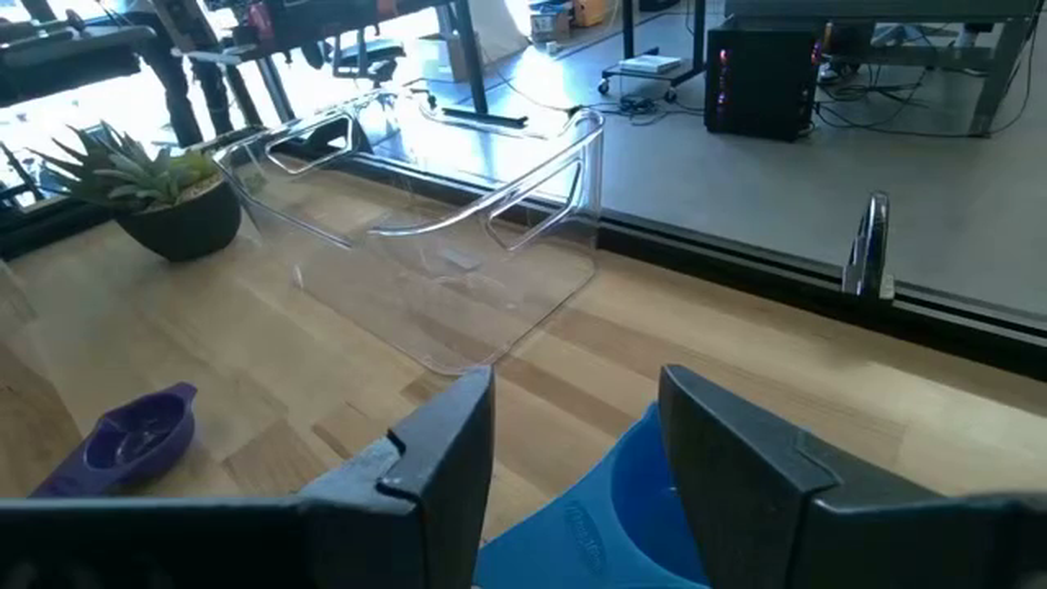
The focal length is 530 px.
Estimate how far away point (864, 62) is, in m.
2.80
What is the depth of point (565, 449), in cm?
26.7
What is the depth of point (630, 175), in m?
2.57
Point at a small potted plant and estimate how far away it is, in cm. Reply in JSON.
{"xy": [169, 197], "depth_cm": 44.5}
